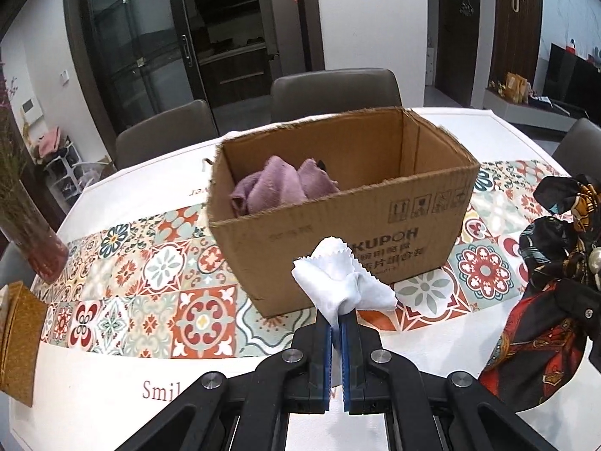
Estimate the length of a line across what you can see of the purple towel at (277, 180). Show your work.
True span ≈ 9.8 cm
Edge pixels: (232, 191), (323, 171)
Apparent span = √((323 − 232)² + (191 − 171)²) = 93 px
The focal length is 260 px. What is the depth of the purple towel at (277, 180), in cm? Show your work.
Distance from the camera = focal length × true span ÷ apparent span = 260 × 9.8 ÷ 93 = 27.4 cm
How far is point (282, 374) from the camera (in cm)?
6.8
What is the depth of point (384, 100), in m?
0.67
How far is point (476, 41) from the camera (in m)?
1.86
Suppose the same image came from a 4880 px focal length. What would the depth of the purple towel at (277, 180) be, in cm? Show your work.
Distance from the camera = focal length × true span ÷ apparent span = 4880 × 9.8 ÷ 93 = 514.2 cm
